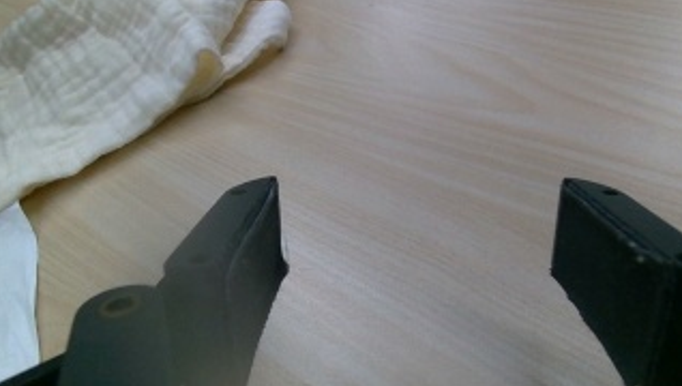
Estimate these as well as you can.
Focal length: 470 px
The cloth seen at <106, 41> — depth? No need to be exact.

approx. 25 centimetres

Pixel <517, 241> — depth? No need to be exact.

approx. 15 centimetres

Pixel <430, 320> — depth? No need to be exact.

approx. 14 centimetres

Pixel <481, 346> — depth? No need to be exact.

approx. 13 centimetres

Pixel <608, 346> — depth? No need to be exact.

approx. 8 centimetres

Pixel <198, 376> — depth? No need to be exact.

approx. 7 centimetres

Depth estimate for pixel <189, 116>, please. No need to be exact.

approx. 22 centimetres

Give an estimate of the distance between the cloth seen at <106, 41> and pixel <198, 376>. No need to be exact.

approx. 23 centimetres

